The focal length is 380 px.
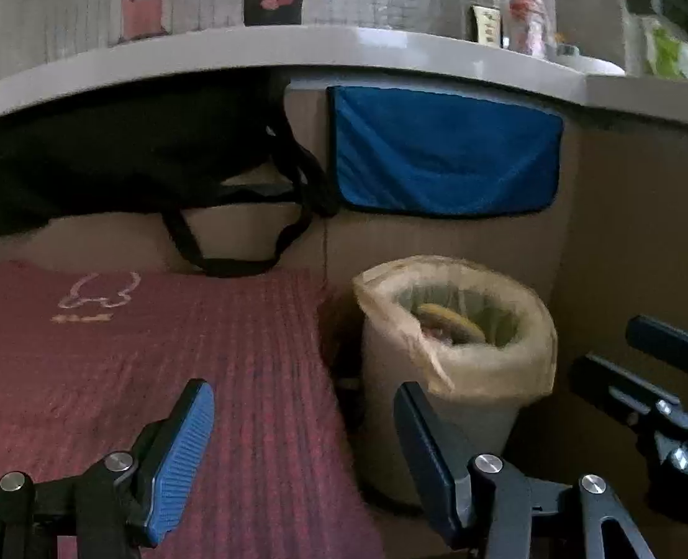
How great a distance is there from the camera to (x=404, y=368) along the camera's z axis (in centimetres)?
37.1

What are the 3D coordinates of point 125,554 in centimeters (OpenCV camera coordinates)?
(-3.6, 4.7, 4.5)

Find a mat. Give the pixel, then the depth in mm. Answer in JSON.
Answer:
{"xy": [115, 395], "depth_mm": 282}

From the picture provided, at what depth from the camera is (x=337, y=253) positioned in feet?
1.75

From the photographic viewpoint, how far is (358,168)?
18.77 inches

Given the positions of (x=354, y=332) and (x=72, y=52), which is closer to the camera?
(x=354, y=332)

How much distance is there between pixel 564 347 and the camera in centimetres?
57.5

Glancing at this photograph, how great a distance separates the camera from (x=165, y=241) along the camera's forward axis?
49.8cm

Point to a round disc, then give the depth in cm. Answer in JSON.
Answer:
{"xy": [447, 320], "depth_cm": 47.2}

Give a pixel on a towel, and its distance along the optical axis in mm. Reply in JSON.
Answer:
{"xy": [444, 153], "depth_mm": 481}

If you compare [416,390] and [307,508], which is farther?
[307,508]

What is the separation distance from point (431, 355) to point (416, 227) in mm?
235

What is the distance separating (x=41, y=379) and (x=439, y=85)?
584 millimetres

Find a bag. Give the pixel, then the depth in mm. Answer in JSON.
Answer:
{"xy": [102, 171], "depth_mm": 419}

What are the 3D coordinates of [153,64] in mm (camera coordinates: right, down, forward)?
(-228, -269, 376)

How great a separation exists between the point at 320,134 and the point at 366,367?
294 mm

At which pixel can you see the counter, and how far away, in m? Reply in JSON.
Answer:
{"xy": [239, 53], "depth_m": 0.387}

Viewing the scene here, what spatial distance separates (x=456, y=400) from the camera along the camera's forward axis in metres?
0.36

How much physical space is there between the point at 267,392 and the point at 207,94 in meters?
0.36

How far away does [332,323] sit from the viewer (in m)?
0.53

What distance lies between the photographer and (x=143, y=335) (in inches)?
14.57

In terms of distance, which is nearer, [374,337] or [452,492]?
[452,492]

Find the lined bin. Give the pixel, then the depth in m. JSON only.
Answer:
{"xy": [456, 364], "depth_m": 0.353}
